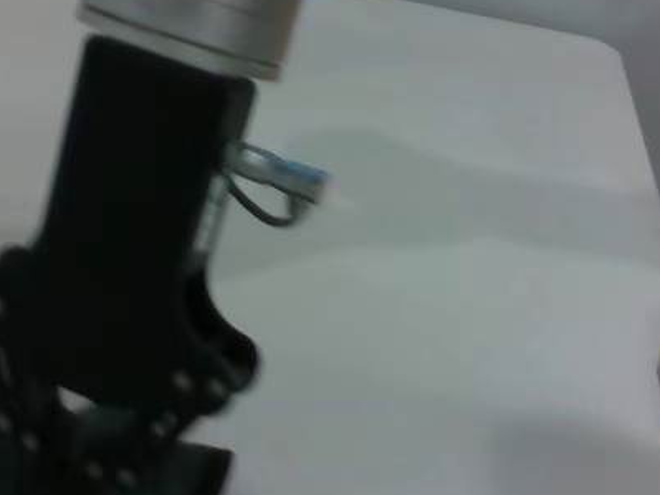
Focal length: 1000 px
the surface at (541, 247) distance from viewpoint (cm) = 55.6
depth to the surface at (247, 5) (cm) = 26.3
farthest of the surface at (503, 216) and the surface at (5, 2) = surface at (5, 2)
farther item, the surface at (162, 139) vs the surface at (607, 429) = surface at (607, 429)
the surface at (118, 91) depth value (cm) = 25.9
